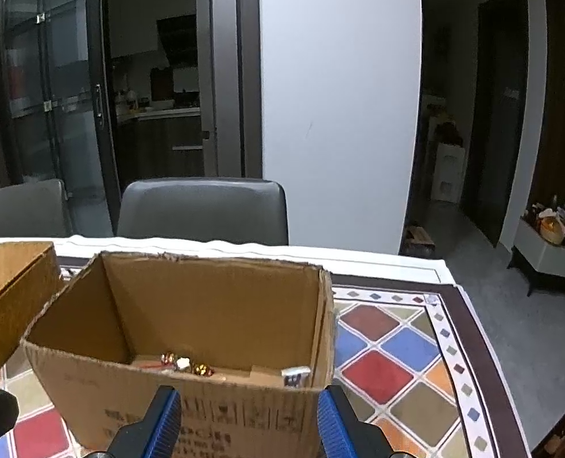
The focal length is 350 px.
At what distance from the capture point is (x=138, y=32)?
3.040 m

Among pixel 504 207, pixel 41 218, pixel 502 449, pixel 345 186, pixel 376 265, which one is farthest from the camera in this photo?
pixel 504 207

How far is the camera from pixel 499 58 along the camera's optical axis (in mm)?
2372

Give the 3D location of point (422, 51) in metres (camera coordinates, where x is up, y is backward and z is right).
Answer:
(0.688, -1.144, 0.529)

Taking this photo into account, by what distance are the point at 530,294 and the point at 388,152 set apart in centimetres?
148.2

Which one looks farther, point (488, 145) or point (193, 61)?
point (193, 61)

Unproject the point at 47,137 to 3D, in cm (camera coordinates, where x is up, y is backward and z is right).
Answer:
(54.5, -153.0, -120.0)

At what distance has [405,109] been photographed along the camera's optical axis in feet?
4.082

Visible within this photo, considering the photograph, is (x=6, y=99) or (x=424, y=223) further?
(x=424, y=223)

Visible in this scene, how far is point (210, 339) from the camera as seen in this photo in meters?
0.360

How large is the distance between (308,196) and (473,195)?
7.632ft

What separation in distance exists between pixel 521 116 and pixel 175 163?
3.109 meters

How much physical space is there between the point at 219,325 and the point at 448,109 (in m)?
3.809

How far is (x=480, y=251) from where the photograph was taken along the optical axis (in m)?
2.397

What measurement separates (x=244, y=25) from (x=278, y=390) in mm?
1320

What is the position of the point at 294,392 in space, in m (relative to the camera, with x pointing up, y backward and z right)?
(-0.091, -0.184, 0.008)

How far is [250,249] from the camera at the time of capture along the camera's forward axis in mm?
666

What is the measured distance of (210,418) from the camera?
0.203m

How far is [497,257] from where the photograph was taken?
2.325 m

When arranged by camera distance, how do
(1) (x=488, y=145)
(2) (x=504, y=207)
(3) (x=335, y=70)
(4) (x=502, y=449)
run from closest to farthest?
1. (4) (x=502, y=449)
2. (3) (x=335, y=70)
3. (2) (x=504, y=207)
4. (1) (x=488, y=145)

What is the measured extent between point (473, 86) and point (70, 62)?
10.581 ft

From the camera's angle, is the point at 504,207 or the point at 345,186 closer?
the point at 345,186

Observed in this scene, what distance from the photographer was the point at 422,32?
1112 mm
